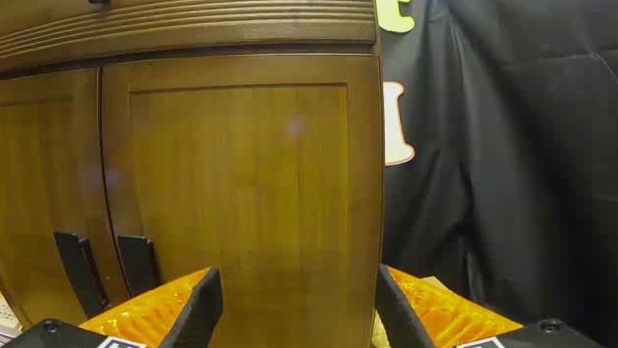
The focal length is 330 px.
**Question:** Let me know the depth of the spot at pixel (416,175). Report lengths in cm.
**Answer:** It's about 116.0 cm away.

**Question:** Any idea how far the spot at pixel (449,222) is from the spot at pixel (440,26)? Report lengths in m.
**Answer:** 0.914 m or so.

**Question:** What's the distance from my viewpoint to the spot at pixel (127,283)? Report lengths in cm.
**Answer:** It's 29.8 cm away.

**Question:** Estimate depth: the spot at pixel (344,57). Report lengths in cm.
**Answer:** The camera is 27.7 cm from the spot at pixel (344,57).

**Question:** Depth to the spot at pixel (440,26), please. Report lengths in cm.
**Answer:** 111.2 cm or so.

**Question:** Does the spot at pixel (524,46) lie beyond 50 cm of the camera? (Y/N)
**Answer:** Y

